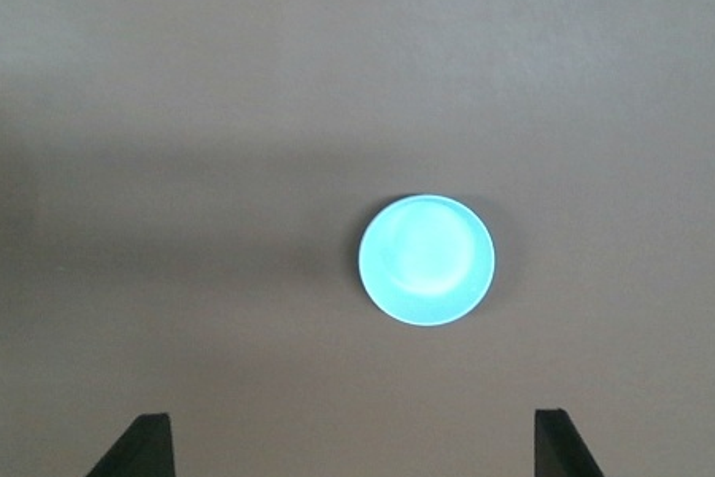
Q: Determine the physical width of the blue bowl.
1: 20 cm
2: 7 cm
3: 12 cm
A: 3
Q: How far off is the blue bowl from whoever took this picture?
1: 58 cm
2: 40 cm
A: 1
